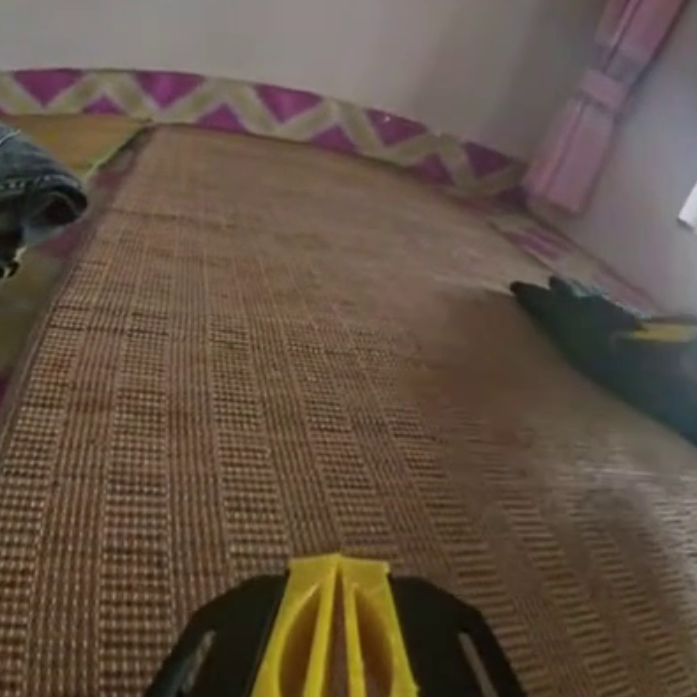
1. Tell me the distance from the camera to the spot at pixel <390, 445>. Answer in inches.
18.1 inches.
2. What's the depth to the spot at pixel <616, 660>, in inches?
12.1 inches.
3. Check which of the spot at pixel <570, 325> and the spot at pixel <113, 431> is farther from the camera.
The spot at pixel <570, 325>.
4. Taking the spot at pixel <110, 189> as the reference, how far behind it is the spot at pixel <251, 193> in depth, in inches?
8.0 inches.
5. How far into the scene is the spot at pixel <410, 290>, counting from the camera, in inches?
34.3 inches.
6. need distance the spot at pixel <570, 325> to the spot at pixel <390, 445>
Answer in inches.
25.2 inches.
7. Any idea how far the spot at pixel <110, 189> is from the spot at pixel <616, 660>, in inches?
43.6 inches.
